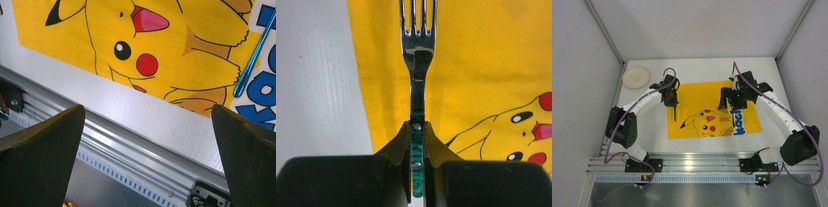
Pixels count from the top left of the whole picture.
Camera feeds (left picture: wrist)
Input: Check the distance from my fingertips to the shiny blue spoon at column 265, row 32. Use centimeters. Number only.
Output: 16.0
